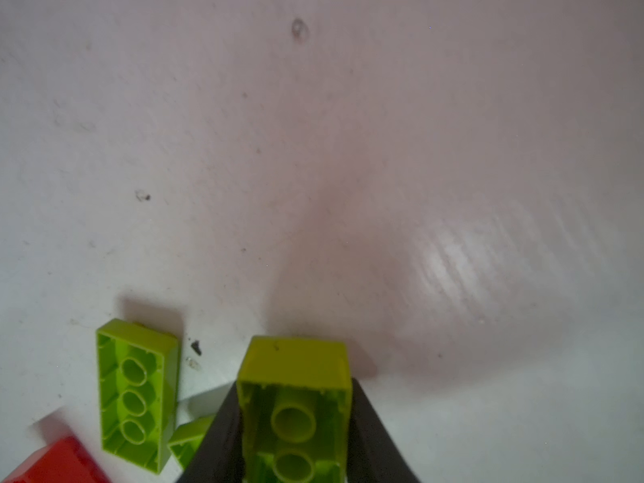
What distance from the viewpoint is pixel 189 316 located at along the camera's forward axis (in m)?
0.109

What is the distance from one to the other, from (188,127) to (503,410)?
14.2cm

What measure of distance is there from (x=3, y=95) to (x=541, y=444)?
0.234m

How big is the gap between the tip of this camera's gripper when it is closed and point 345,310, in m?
0.034

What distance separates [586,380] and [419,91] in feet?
0.325

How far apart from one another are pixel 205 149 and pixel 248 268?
4.3cm

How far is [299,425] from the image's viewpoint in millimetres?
78

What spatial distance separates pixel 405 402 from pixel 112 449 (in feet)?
0.444

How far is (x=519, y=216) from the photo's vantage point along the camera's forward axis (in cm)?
8.5

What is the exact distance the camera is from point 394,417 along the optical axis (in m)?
0.110

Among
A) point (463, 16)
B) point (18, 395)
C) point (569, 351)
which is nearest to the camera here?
point (463, 16)

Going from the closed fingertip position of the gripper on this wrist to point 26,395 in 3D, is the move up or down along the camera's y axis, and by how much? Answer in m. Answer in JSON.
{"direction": "down", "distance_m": 0.033}

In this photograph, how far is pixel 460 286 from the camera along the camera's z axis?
3.67 inches

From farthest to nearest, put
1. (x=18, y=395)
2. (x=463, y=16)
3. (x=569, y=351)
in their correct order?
(x=18, y=395) → (x=569, y=351) → (x=463, y=16)

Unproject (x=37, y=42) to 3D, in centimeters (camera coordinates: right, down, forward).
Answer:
(-10.3, -6.8, 8.5)

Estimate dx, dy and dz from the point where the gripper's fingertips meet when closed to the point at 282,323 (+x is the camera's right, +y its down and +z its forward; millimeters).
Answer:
(-3, -20, 11)

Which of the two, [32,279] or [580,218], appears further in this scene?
[32,279]

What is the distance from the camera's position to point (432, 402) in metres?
0.106

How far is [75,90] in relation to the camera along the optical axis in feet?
0.289

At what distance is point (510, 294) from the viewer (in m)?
0.092

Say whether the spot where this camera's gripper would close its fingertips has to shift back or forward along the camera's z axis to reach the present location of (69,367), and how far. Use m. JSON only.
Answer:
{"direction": "forward", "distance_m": 0.031}

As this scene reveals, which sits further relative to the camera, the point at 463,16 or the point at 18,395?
the point at 18,395

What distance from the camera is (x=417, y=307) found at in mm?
97

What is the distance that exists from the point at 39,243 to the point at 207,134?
0.318 ft

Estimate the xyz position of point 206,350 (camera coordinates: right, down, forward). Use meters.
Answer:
(-0.051, 0.044, 0.113)

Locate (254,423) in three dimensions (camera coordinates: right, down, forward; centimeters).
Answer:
(-2.0, 5.0, 7.8)
